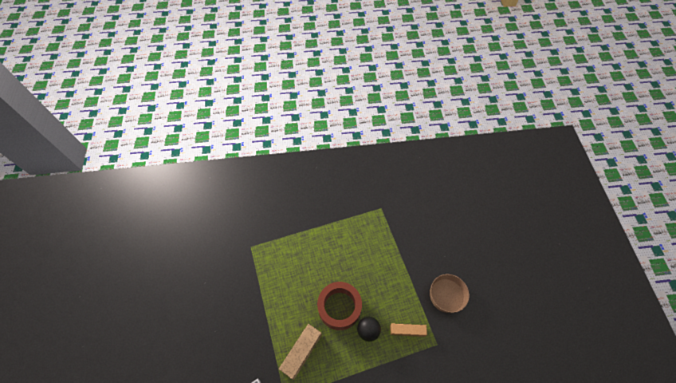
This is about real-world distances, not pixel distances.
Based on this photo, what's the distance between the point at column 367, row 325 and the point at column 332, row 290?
Roughly 12 cm.
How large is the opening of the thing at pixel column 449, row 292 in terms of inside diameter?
Roughly 9 cm.
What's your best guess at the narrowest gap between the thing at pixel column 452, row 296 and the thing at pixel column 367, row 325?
Roughly 14 cm.
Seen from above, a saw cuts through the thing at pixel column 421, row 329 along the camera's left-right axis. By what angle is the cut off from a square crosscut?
Roughly 87°.
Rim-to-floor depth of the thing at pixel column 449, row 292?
Roughly 3 cm.
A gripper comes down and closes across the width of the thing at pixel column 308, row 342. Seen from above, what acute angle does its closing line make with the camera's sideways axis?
Roughly 34°.
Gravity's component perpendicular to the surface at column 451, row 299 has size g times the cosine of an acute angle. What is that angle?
Roughly 0°.
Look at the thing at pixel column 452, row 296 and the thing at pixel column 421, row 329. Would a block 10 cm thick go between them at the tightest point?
No.
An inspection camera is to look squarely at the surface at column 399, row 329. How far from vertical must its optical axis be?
Roughly 1°.
